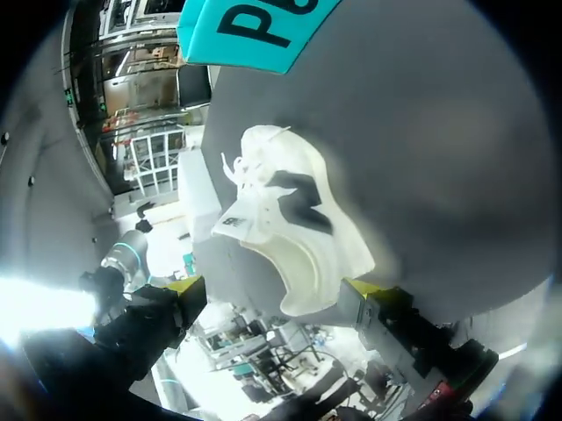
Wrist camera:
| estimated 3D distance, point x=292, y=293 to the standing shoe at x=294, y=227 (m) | 0.082 |
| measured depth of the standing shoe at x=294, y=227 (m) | 0.194 |
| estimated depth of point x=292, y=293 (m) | 0.206 |
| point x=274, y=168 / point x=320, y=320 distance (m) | 0.322 |
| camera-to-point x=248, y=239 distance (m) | 0.188 |
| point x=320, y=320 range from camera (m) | 0.341 |
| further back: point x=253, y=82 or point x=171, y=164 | point x=171, y=164 |
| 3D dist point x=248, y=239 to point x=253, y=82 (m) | 0.315 |
